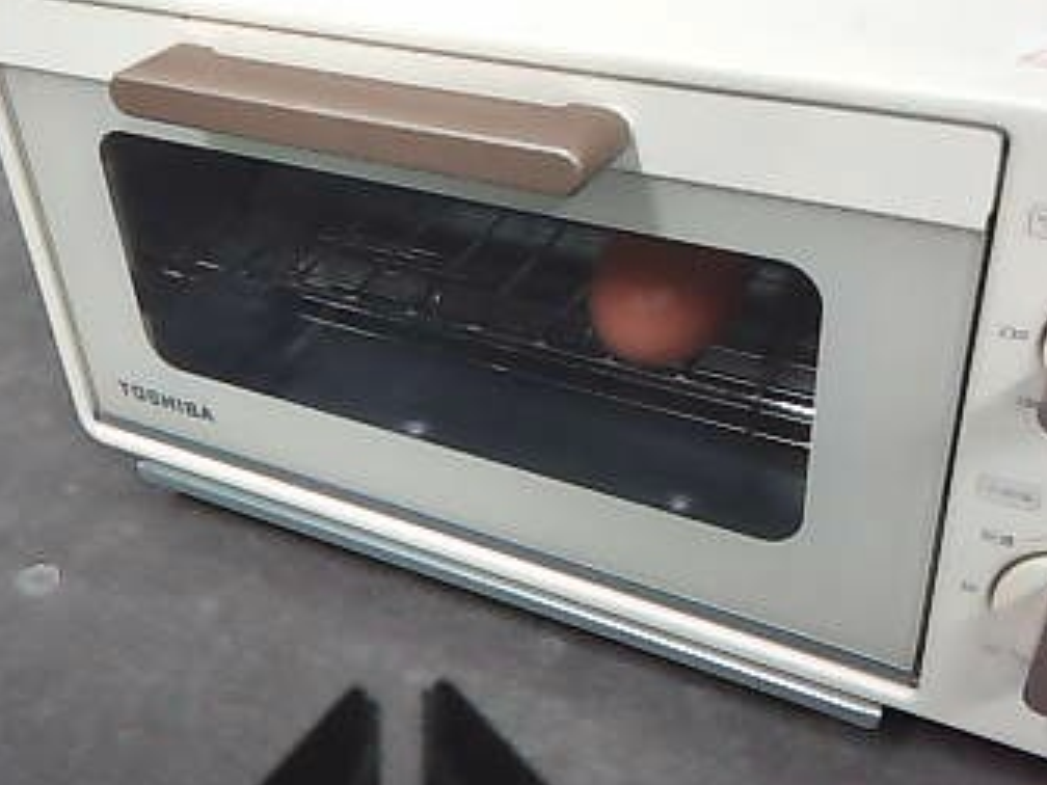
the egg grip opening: 3.7 centimeters.
